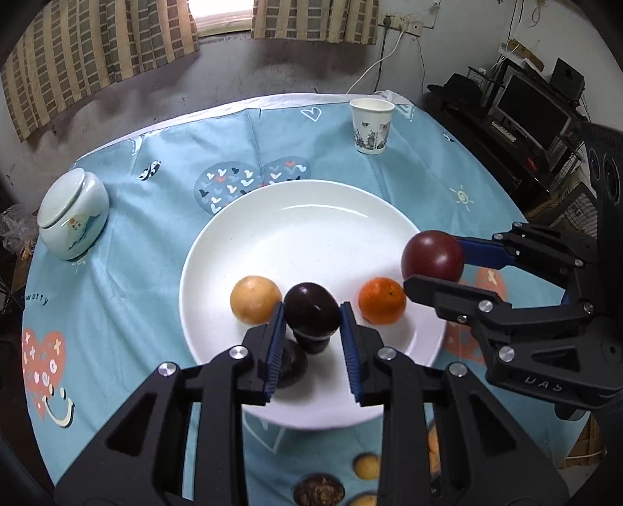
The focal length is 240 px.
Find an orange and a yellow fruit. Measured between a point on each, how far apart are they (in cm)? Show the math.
Orange: at (382, 301), depth ~ 19.5 cm
Yellow fruit: at (255, 300), depth ~ 19.0 cm
Offset in the image plane ~ 10.6 cm
Depth offset = 19.5 - 19.0 = 0.5 cm
Distance = sqrt(offset in the image plane**2 + depth offset**2) = sqrt(10.6**2 + 0.5**2) = 10.6 cm
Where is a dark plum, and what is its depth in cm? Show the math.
Position in the image: (312, 310)
Edges: (290, 328), (336, 303)
Apparent size = sqrt((336 - 290)**2 + (328 - 303)**2) = 52 px
Real size ~ 2.5 cm
Distance = focal length * real size / apparent size = 240 * 2.5 / 52 = 11.5 cm
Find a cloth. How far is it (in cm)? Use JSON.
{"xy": [117, 280], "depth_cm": 21.4}
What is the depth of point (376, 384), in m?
0.067
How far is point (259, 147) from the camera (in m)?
0.351
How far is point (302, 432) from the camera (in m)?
0.160
